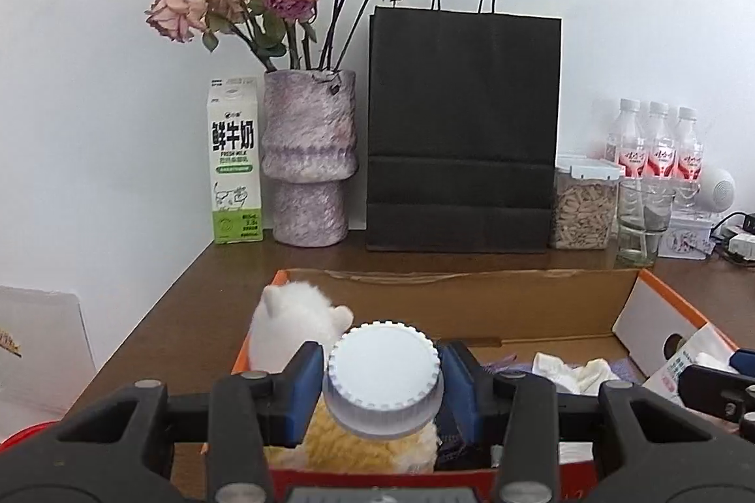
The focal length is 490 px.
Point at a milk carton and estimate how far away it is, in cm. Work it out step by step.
Location: (234, 169)
Edge pixels: (231, 77), (238, 242)
Span in pixels = √((238 - 231)² + (242 - 77)²) = 165 px
Real span ≈ 23.7 cm
Distance = focal length × real span / span in pixels = 490 × 23.7 / 165 = 70.4 cm
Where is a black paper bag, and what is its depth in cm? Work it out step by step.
Location: (464, 137)
Edge pixels: (367, 129), (556, 134)
Span in pixels = √((556 - 367)² + (134 - 129)²) = 189 px
Real span ≈ 25.3 cm
Distance = focal length × real span / span in pixels = 490 × 25.3 / 189 = 65.6 cm
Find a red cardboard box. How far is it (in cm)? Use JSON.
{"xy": [677, 313], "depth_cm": 34.5}
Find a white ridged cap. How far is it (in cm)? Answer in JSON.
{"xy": [383, 365], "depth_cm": 14.1}
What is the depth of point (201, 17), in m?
0.503
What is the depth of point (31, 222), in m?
0.775
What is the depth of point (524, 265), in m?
0.632
